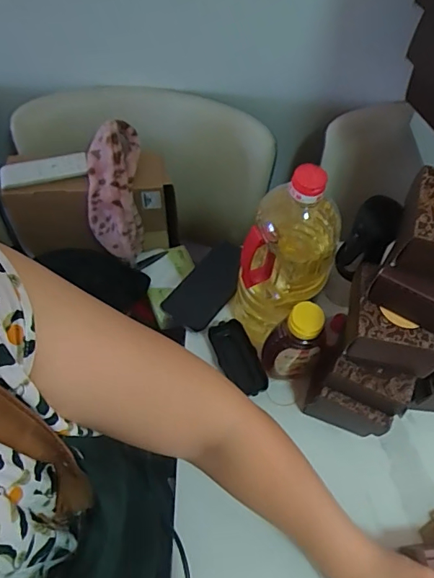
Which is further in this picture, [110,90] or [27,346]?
[110,90]

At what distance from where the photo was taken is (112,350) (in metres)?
0.316

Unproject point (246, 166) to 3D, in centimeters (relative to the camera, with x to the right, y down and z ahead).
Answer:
(5.4, -22.7, 85.4)

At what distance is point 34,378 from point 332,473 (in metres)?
0.440

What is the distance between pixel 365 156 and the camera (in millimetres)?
843

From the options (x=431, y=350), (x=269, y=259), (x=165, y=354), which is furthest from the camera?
(x=269, y=259)

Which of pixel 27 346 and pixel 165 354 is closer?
pixel 27 346

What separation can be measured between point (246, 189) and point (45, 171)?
362mm

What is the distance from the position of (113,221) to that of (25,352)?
50.0 cm

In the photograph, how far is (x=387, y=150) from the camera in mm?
827

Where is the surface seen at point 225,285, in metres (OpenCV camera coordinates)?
(0.012, -0.005, 0.677)

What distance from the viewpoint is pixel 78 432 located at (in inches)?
12.93

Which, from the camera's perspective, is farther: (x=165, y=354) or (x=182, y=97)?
(x=182, y=97)

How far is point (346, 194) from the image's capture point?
894 millimetres

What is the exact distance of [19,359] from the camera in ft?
0.874

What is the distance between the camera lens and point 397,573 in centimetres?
44.3

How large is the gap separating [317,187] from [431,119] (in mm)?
319

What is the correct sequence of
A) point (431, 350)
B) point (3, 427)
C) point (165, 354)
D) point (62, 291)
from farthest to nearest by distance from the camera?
point (431, 350) > point (165, 354) > point (62, 291) > point (3, 427)

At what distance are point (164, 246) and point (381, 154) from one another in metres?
0.430

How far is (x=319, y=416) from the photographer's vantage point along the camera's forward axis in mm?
608

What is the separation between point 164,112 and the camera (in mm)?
814

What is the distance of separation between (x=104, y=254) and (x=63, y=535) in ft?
1.856

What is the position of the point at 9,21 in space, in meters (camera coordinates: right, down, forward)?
(-0.361, -0.467, 0.805)
